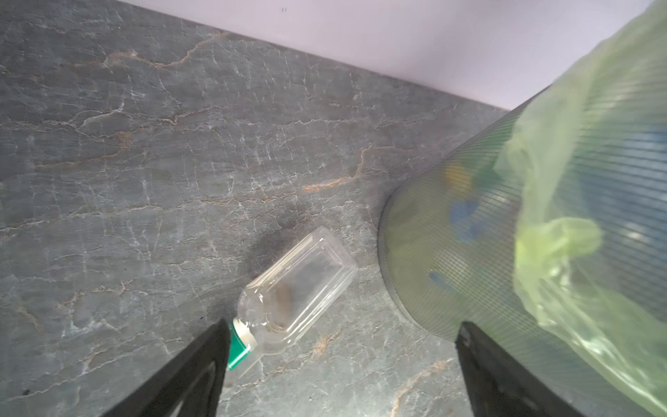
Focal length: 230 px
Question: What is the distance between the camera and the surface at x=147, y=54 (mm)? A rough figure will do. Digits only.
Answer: 262

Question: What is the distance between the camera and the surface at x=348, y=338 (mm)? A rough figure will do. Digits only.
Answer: 270

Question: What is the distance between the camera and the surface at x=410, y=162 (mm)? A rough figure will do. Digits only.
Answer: 366

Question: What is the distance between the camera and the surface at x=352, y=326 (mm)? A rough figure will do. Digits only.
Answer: 274

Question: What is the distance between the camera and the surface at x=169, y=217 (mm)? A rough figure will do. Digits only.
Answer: 234

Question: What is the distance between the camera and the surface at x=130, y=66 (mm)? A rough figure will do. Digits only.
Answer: 253

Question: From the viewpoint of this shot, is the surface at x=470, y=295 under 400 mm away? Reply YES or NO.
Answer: YES

